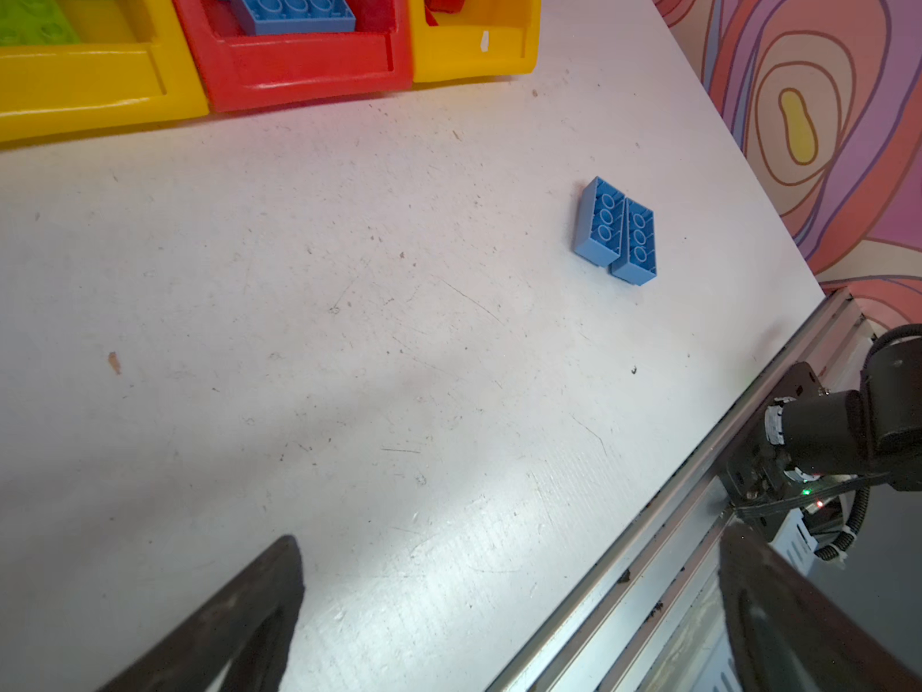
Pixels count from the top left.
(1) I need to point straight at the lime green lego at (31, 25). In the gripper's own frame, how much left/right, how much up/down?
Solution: left 20.4 centimetres; up 12.7 centimetres
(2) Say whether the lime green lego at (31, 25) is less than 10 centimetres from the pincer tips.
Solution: no
